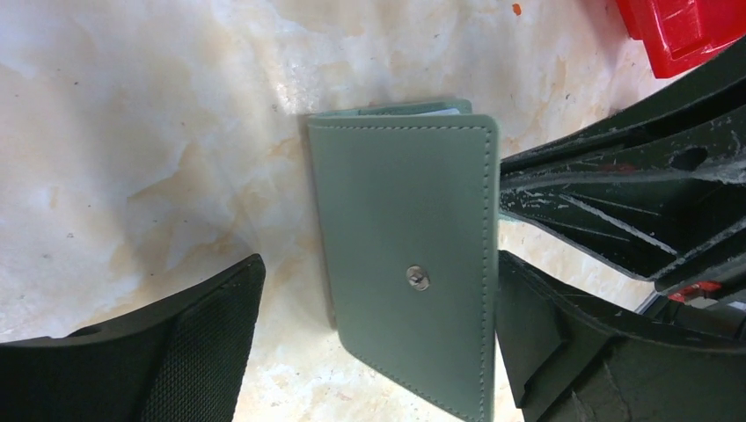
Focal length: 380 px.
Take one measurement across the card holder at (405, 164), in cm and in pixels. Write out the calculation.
Actual size ~ 12.3 cm
Edges: (402, 104), (410, 390)
Size in the image = sqrt((410 - 402)**2 + (390 - 104)**2) = 286 px
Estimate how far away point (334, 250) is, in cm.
16.1
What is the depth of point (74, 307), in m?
0.122
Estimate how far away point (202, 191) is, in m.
0.134
